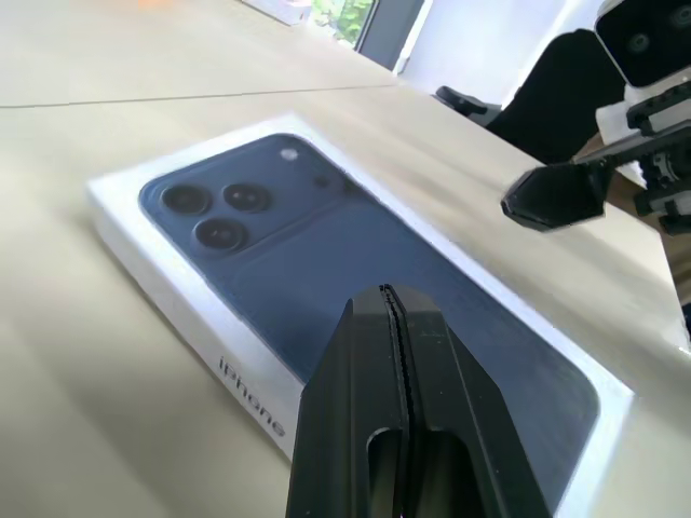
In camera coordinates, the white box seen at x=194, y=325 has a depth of 13.4 cm.
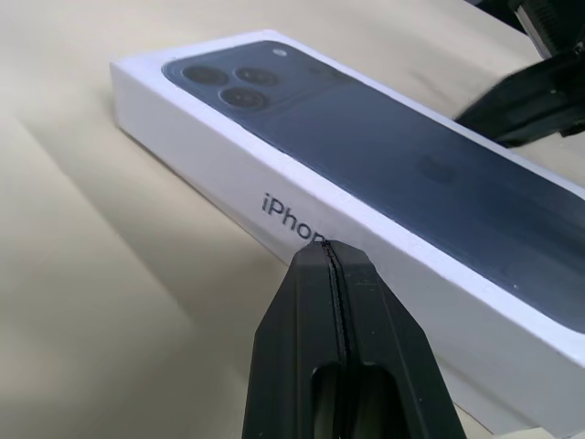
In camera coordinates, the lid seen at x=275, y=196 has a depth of 10.6 cm.
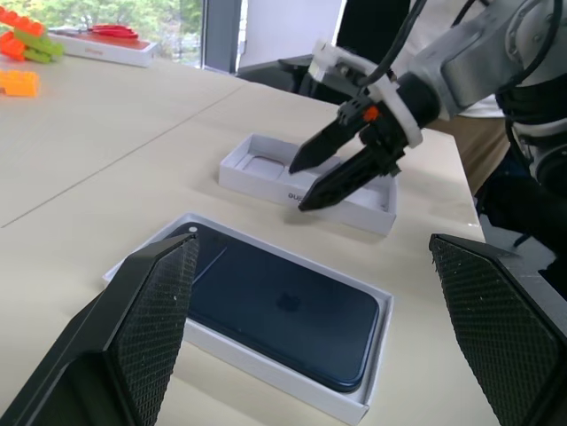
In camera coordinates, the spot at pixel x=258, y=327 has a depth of 20.7 cm.
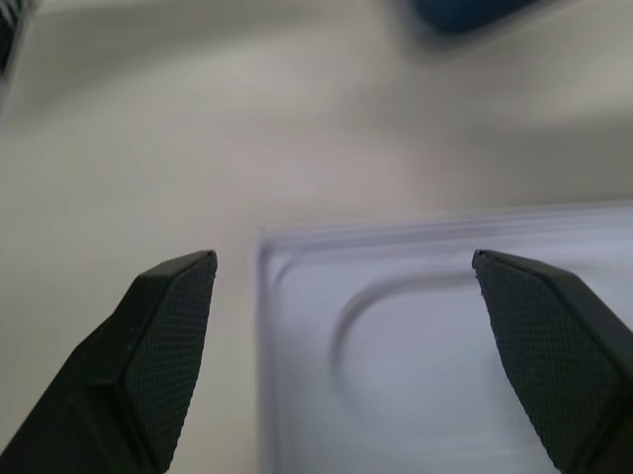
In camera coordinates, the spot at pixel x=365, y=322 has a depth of 13.0 cm.
